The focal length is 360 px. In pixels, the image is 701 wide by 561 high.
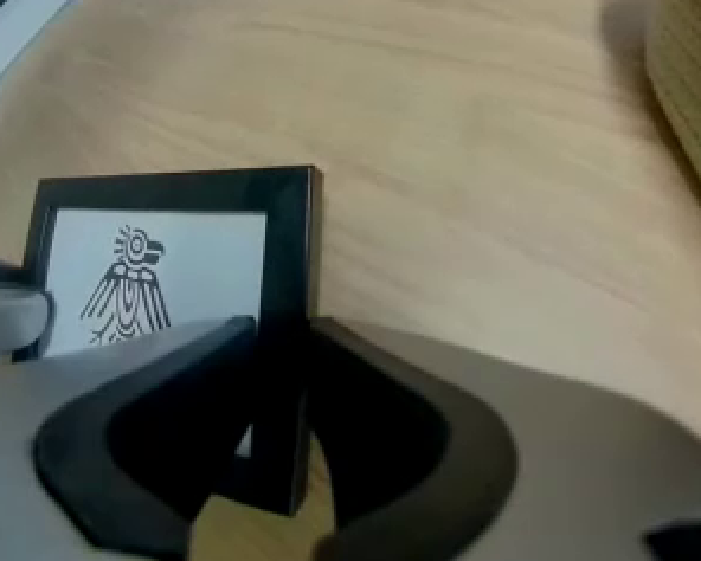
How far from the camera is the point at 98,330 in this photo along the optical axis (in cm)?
13.2

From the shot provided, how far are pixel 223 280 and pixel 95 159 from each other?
147 mm

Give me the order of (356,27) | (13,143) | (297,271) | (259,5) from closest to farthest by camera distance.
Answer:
(297,271), (356,27), (259,5), (13,143)

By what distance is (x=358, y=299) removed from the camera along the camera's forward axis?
0.137m

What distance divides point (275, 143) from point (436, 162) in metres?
0.076

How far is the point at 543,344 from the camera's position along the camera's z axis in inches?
4.80

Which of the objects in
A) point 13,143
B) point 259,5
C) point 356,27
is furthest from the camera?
point 13,143

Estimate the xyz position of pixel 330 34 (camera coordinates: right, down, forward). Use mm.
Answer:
(-7, -136, 167)

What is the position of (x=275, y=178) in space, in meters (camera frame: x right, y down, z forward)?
(-0.026, -0.036, 0.123)

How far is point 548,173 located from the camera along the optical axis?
5.16 inches

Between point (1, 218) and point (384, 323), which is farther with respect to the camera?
point (1, 218)

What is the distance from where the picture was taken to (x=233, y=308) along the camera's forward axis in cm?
12.5

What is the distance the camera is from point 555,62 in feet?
0.452

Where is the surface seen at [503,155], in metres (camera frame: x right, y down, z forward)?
(0.063, -0.047, 0.136)

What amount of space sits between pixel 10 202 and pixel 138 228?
184mm

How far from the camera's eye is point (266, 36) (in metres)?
0.177

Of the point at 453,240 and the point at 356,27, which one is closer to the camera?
the point at 453,240

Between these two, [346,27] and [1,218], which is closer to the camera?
[346,27]

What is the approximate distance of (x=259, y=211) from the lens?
0.124 m

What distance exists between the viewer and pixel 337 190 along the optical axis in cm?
14.7

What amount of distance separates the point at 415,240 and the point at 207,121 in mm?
128

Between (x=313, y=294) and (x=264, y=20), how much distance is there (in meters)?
0.181

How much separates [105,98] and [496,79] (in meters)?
0.259
